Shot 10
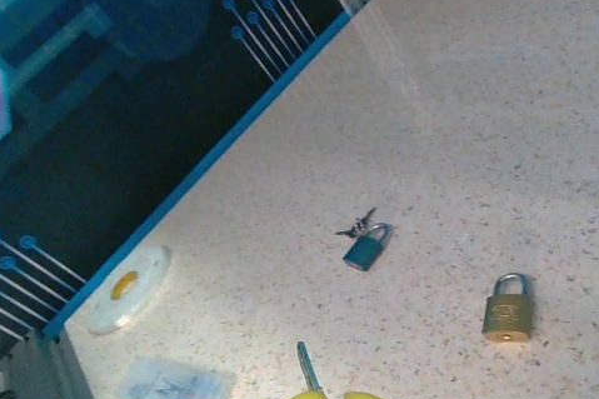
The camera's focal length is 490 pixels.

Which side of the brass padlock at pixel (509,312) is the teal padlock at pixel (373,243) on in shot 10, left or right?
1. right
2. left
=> 2
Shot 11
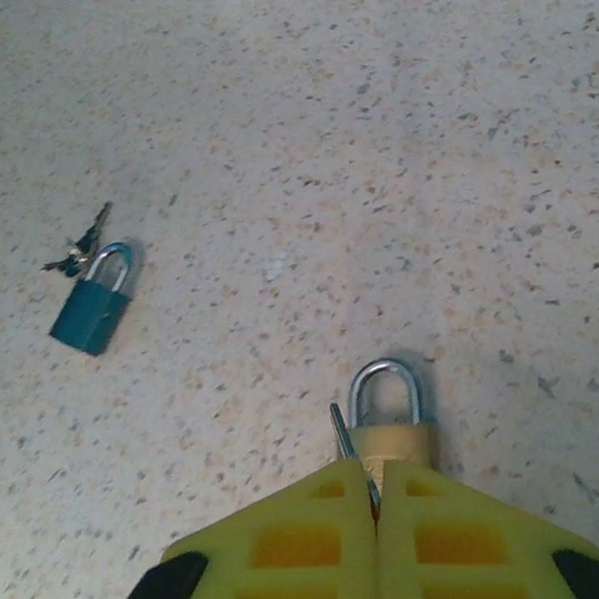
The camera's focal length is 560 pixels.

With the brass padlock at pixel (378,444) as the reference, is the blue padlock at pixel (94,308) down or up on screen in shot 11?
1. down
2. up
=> 2
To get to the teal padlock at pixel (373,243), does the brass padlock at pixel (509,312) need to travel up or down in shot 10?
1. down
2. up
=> 2
